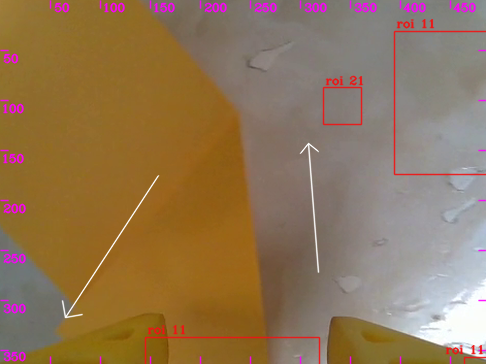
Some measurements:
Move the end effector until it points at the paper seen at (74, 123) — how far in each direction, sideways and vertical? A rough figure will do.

64 mm to the left and 28 mm up

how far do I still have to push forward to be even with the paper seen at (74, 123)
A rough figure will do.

75 mm

